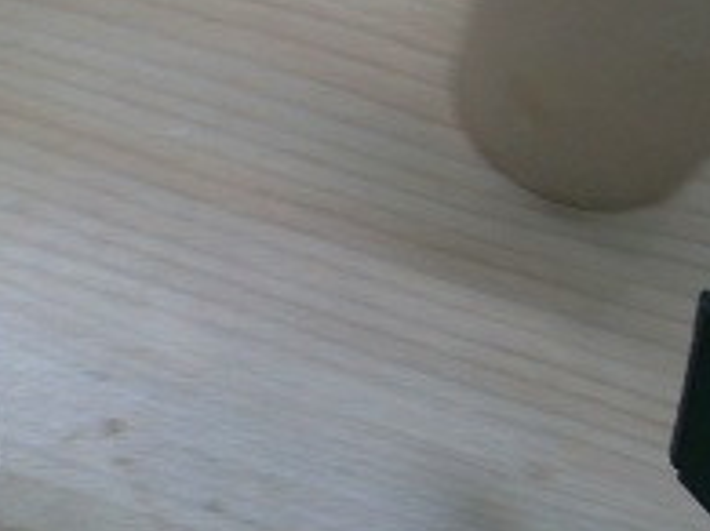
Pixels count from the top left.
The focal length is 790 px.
What distance separates the small paper cup at pixel (x=660, y=38) from the camera? Give it in cm. Return JSON. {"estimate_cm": 12.0}
Am I right that the spot at pixel (x=129, y=478) is closer to the camera than the spot at pixel (x=234, y=234), or not? Return JSON. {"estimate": true}
In this photo, does the spot at pixel (x=191, y=518) lie less than 7 centimetres from the point the shot was taken from? Return JSON. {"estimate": false}
